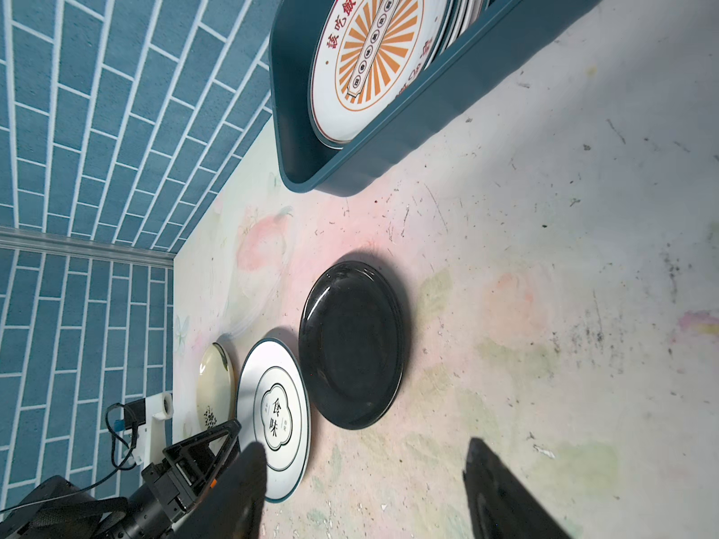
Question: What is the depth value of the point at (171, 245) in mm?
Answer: 833 mm

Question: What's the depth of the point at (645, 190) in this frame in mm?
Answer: 170 mm

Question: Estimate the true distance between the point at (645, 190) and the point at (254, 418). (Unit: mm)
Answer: 477 mm

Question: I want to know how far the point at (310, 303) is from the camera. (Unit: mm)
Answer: 347 mm

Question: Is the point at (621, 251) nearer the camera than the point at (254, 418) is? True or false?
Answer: true

